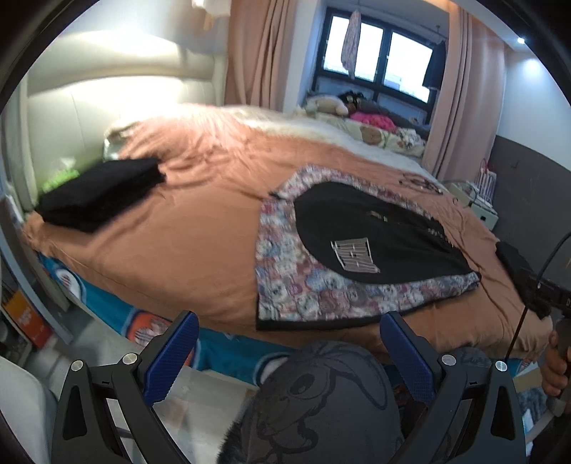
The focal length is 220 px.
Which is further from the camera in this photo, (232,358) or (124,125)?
(124,125)

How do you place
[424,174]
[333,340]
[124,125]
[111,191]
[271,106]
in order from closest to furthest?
[333,340]
[111,191]
[124,125]
[424,174]
[271,106]

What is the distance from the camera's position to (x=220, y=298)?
0.261 m

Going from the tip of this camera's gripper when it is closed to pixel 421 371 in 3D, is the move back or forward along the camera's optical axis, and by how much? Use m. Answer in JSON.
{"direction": "back", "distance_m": 0.069}

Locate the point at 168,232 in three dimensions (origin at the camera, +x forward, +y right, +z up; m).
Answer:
(0.342, -0.208, 0.022)

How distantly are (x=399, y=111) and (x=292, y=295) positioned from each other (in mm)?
2648

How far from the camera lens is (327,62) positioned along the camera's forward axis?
1806 mm

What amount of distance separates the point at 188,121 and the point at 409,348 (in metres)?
0.947

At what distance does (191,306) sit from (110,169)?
39.8 cm

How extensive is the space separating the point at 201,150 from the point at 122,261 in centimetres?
55.1

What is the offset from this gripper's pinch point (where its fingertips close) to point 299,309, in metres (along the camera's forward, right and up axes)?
(0.128, 0.015, -0.044)

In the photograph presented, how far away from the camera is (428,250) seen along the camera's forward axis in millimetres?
397

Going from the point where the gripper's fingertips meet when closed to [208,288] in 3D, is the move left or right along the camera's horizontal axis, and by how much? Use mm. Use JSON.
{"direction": "left", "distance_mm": 102}

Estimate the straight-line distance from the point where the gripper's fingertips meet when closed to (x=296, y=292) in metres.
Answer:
0.151

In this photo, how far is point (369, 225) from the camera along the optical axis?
0.437 m

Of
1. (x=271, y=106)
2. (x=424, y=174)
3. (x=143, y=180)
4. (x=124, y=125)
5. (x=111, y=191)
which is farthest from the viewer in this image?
(x=271, y=106)

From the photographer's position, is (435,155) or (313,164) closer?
(313,164)

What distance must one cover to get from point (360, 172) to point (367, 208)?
349 mm

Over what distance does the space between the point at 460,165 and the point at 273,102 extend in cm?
166.9

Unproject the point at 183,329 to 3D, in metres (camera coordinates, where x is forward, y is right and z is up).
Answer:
(0.088, -0.048, -0.039)

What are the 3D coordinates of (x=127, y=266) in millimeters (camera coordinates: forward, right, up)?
(257, -234, -32)

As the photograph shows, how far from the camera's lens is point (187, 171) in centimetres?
59.0

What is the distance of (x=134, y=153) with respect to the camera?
54.7cm

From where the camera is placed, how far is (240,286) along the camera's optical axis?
0.279m

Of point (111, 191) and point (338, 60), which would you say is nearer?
point (111, 191)

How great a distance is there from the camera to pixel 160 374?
6.3 cm

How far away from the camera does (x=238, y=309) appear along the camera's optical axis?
25.8 cm
